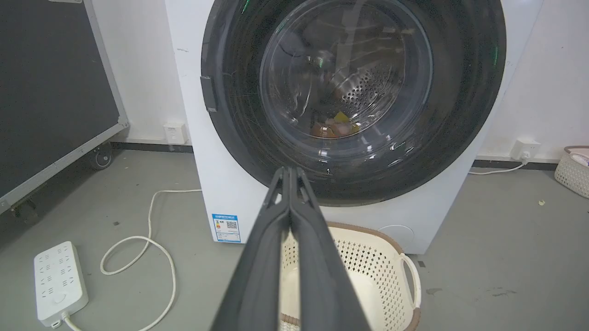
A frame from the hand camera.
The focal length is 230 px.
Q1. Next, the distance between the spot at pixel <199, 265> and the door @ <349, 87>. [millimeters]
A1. 600 mm.

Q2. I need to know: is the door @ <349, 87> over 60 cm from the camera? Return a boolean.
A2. False

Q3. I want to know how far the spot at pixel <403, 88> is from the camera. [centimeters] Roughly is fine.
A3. 42 cm.

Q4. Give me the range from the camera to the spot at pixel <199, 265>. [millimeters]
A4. 618 mm.

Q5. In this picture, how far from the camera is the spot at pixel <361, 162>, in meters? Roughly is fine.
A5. 0.46 m.

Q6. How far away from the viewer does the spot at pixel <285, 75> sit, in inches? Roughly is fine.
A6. 17 in.

